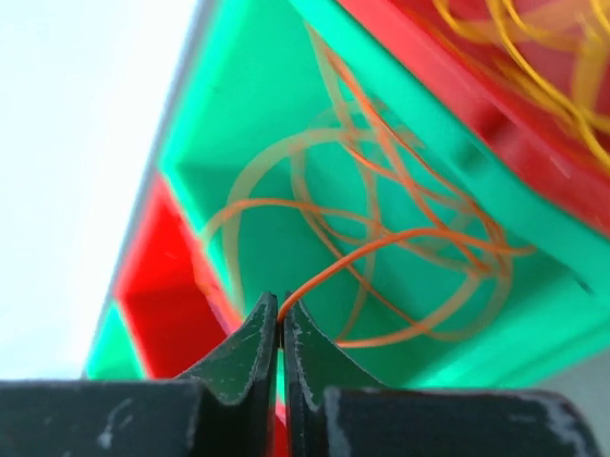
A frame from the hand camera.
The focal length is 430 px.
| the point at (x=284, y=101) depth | 23 centimeters |
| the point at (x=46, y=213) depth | 45 centimeters |
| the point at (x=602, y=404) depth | 16 centimeters |
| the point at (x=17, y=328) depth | 55 centimeters |
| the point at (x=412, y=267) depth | 21 centimeters |
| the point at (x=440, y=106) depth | 11 centimeters |
